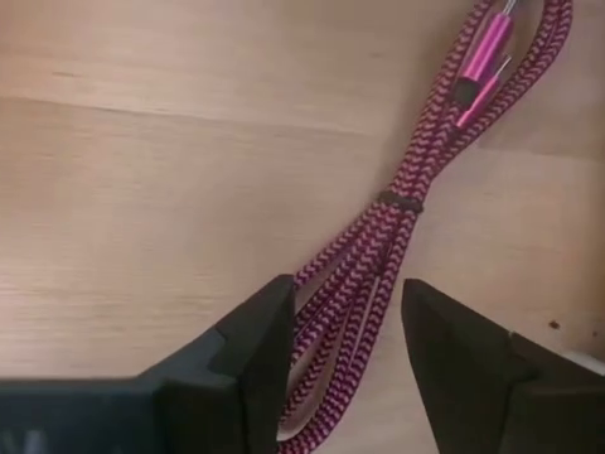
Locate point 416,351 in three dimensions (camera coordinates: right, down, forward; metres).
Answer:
(0.024, 0.026, 0.087)

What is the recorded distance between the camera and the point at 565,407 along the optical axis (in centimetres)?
4.6

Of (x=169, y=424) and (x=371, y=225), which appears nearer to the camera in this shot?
(x=169, y=424)

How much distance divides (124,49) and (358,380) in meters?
0.099

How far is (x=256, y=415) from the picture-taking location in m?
0.064

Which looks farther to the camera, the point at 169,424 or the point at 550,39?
the point at 550,39

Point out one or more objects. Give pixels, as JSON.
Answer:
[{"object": "coiled pink-and-black braided cable", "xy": [402, 215]}]

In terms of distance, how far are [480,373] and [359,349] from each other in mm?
40

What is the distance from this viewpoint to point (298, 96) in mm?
103

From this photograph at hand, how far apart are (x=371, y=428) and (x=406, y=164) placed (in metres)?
0.068

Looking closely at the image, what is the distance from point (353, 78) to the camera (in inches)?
4.11

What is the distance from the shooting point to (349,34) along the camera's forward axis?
0.104 metres

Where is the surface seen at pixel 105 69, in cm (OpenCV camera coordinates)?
(-4.8, -3.8, 9.9)

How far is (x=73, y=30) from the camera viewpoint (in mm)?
98

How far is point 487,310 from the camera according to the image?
10.7cm

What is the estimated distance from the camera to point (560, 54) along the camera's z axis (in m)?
0.105
